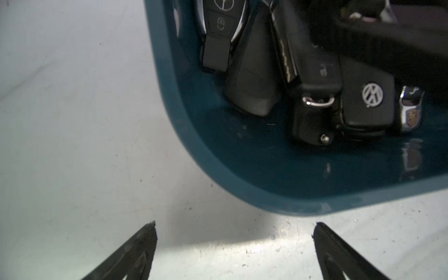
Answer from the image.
### True or false: from the camera, it is false that the car key located at <221, 15> is left of the round logo located at <372, 90>?
false

### Starting a slow downward pan at the top of the picture, which would a viewer see before the other: the car key located at <221, 15> or the round logo located at <372, 90>?
the car key

### Counting pixel rows from the top of the image, which of the car key located at <221, 15> or the round logo located at <372, 90> has the lower row index?
the car key

### If the gripper moved a little to the left in this view, would it get closer to the round logo located at <372, 90>?
no

